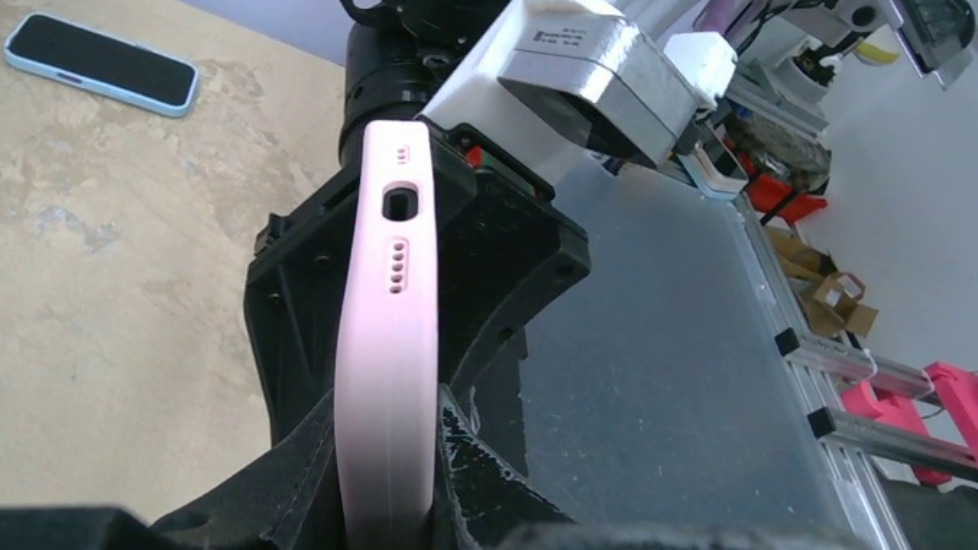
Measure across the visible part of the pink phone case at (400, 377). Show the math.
True span ≈ 1.3 cm
Opposite edges: (336, 376), (436, 378)
Span in the image = √((436 - 336)² + (378 - 376)²) = 100 px
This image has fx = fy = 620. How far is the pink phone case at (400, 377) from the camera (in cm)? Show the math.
Depth = focal length · true span / span in the image = 620 · 1.3 / 100 = 8.1 cm
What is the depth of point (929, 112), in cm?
267.4
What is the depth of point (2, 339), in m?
0.394
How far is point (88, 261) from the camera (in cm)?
45.2
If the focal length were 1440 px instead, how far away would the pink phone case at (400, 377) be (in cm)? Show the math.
Depth = focal length · true span / span in the image = 1440 · 1.3 / 100 = 18.7 cm
